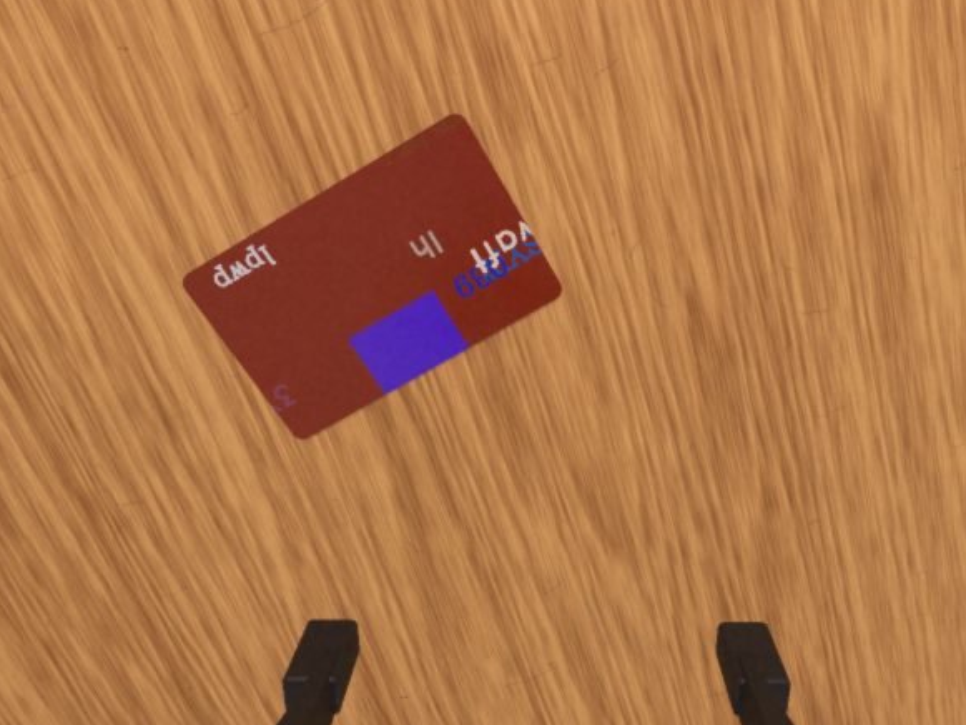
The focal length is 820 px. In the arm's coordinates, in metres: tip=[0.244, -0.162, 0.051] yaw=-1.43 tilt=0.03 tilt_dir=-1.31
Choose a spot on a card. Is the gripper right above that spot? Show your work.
Card: at (376, 280)
Going straight down, the gripper lands at: (531, 444)
Gap right in the picture: about -0.041 m
Gap up in the picture: about 0.047 m
Picture right, in the arm's axes = (cos(yaw), sin(yaw)) = (cos(-1.43), sin(-1.43)) = (0.140, -0.990)
Picture up, in the arm's axes = (-sin(yaw), cos(yaw)) = (0.990, 0.140)
Move = gap right * picture right + gap up * picture up = -0.041 * (0.140, -0.990) + 0.047 * (0.990, 0.140) = (0.041, 0.047) m
New position = tip + move = (0.244, -0.162) + (0.041, 0.047) = (0.285, -0.115) m
Length of the move = sqrt(0.041^2 + 0.047^2) = 0.062 m
Lined up (within 0.02 m)? 0.062 >= 0.02, so no
